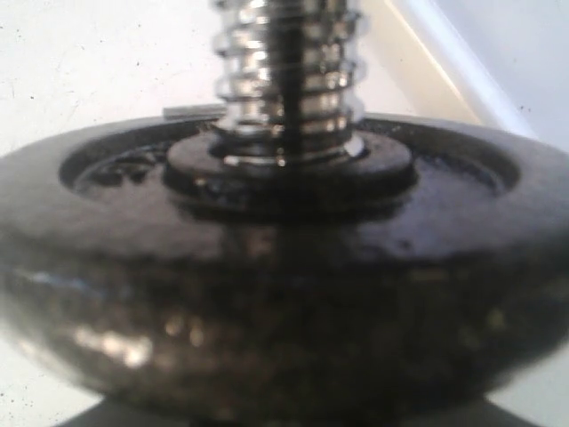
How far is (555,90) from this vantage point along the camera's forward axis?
0.19 metres

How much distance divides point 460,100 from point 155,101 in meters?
0.13

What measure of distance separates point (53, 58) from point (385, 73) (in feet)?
0.46

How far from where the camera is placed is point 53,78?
0.608ft

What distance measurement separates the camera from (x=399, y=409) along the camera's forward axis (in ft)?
0.20

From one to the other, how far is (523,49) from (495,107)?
0.03 meters

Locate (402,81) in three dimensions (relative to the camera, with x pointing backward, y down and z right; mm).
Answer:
(-191, -49, 52)

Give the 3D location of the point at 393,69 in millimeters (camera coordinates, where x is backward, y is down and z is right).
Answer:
(-191, -54, 48)

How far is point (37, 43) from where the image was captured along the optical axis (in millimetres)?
187

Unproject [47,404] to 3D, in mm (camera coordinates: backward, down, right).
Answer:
(-181, 86, -96)

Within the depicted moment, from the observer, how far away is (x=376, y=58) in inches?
7.50

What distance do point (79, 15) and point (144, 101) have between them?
1.84 inches

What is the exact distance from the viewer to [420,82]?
0.19 m

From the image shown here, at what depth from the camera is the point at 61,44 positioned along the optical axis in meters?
0.19

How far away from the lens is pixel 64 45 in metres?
0.19

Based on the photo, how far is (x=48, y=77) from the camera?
0.18 m
